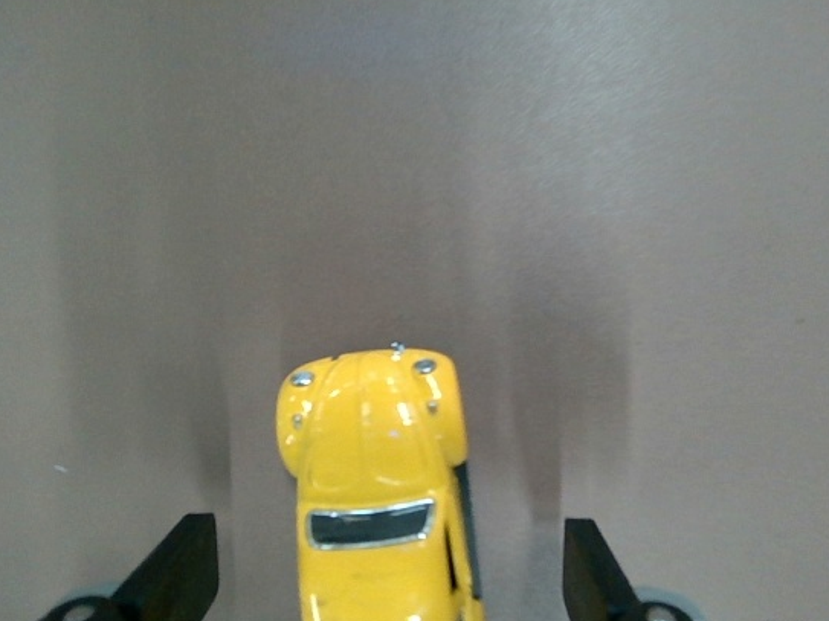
**How long is a straight line from the fingertips to the bright yellow beetle car @ (x=371, y=420)? (Unit: inches) Number only.**
1.8

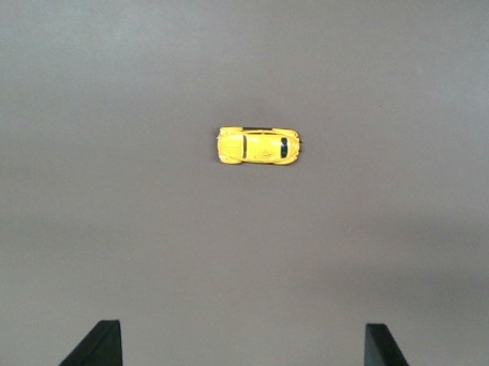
**How long is a straight line from the fingertips to the bright yellow beetle car @ (x=239, y=142)? (Unit: inches) Number only.**
14.8

